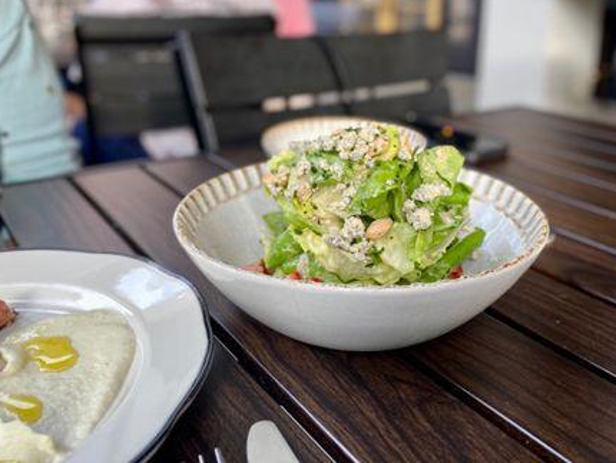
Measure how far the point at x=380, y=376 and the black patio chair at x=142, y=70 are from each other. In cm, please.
around 166.4 cm

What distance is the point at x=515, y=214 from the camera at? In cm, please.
around 111.3 cm

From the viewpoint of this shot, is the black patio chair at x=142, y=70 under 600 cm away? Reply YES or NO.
YES

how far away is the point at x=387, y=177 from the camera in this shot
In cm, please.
around 94.1 cm

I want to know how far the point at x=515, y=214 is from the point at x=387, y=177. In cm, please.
around 23.3 cm

